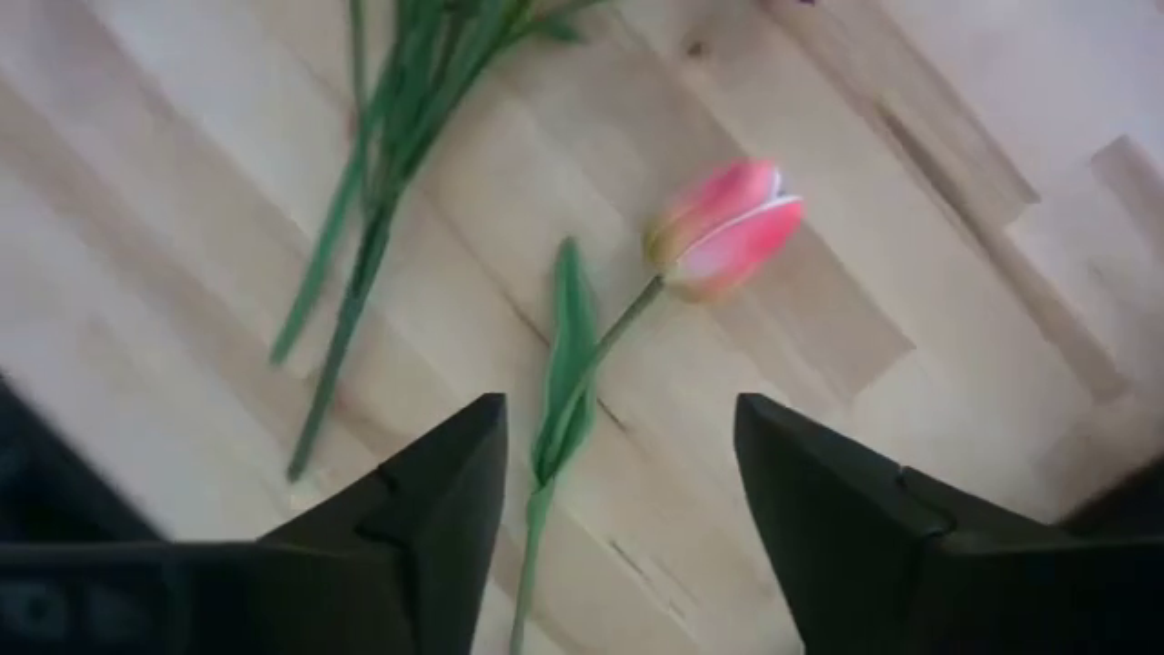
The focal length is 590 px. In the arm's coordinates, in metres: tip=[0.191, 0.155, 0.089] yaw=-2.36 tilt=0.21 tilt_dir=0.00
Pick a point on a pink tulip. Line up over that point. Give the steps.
Pink tulip: pixel (730, 222)
Going straight down, the gripper lands at: (653, 316)
Gap right in the image: about 0.021 m
Gap up in the image: about 0.034 m
Image right, in the arm's axes = (cos(yaw), sin(yaw)) = (cos(-2.36), sin(-2.36)) = (-0.710, -0.704)
Image up, in the arm's axes = (-sin(yaw), cos(yaw)) = (0.704, -0.710)
Move = gap right * image right + gap up * image up = 0.021 * (-0.710, -0.704) + 0.034 * (0.704, -0.710) = (0.009, -0.039) m
New position = tip + move = (0.191, 0.155) + (0.009, -0.039) = (0.200, 0.116) m
Length of the move = sqrt(0.009^2 + (-0.039)^2) = 0.040 m
Lined up to begin with (within 0.02 m)? 0.040 >= 0.02, so no
